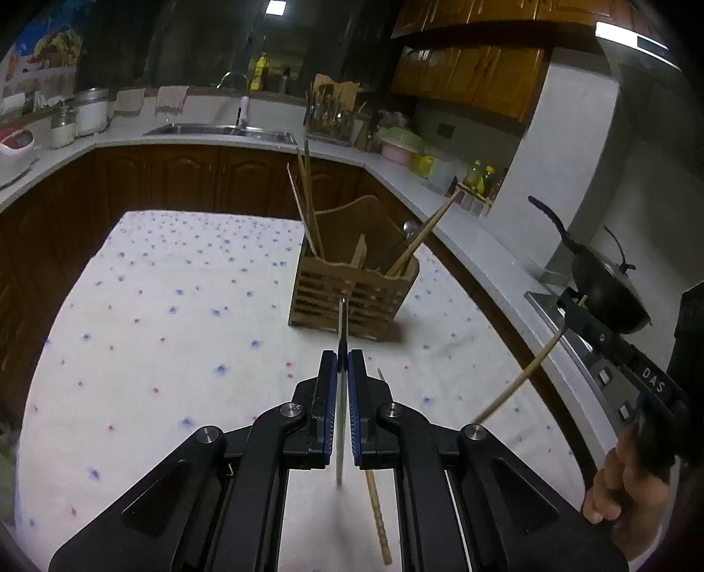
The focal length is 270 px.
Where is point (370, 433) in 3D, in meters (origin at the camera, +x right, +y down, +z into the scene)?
(0.009, 0.040, 0.067)

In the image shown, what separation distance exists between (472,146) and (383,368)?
56.72 inches

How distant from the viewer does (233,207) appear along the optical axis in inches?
49.13

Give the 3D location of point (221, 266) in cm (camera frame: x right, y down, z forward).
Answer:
(-20.0, -3.9, 43.2)

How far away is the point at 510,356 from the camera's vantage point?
0.441m

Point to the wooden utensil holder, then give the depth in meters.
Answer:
[352, 286], 0.336 meters

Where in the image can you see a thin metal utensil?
(342,333)

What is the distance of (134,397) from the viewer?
0.217 m

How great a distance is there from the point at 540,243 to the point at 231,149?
130.5 centimetres

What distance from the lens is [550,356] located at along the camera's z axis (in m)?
0.404

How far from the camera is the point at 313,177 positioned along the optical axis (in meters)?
1.258

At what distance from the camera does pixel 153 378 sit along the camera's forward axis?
0.245 metres

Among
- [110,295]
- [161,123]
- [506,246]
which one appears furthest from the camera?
[161,123]

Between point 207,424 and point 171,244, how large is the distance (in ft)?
1.157

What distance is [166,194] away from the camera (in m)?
1.090

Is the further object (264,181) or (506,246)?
(264,181)

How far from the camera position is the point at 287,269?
1.561ft

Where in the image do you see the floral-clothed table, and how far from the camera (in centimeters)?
(176, 307), 33.5 centimeters

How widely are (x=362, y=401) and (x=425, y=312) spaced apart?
436mm

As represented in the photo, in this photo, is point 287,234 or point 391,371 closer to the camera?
point 391,371
